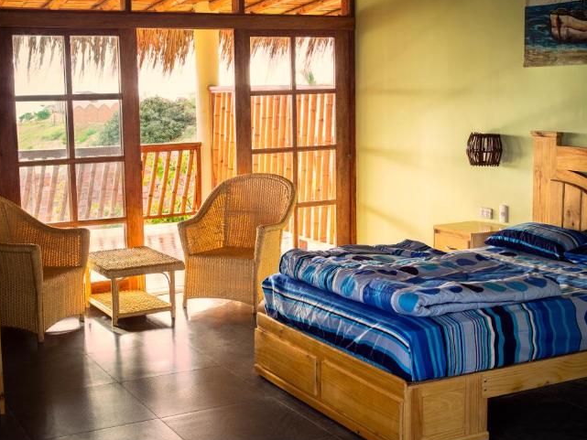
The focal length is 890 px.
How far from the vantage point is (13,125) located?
5918mm

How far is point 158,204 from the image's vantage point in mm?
9274

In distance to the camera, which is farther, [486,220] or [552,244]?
[486,220]

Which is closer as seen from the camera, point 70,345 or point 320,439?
point 320,439

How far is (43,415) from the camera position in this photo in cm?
417

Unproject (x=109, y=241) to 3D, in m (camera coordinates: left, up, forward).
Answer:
(1.33, -0.15, 6.40)

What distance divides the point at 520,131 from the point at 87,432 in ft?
10.7

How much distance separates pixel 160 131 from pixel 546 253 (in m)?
6.87

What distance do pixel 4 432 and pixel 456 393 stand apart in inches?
78.5

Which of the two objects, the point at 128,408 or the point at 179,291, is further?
the point at 179,291

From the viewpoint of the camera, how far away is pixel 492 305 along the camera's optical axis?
3831mm

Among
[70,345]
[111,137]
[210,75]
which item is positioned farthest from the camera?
[210,75]

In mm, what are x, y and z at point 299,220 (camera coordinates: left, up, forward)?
(-51, 0, 7136)

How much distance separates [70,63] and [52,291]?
1.65 meters

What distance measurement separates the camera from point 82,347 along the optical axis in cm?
528

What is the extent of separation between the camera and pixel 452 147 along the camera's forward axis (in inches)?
244

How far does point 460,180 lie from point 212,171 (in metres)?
3.49

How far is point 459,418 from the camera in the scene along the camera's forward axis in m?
3.70

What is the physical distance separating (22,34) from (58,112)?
572 mm

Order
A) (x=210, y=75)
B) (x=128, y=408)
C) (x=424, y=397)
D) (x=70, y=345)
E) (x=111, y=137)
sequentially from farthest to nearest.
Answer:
(x=210, y=75)
(x=111, y=137)
(x=70, y=345)
(x=128, y=408)
(x=424, y=397)

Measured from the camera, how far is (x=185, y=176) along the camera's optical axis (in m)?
8.92

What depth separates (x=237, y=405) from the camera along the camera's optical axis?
4277 mm

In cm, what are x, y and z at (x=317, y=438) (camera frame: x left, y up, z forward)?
(-10, -95, 388)
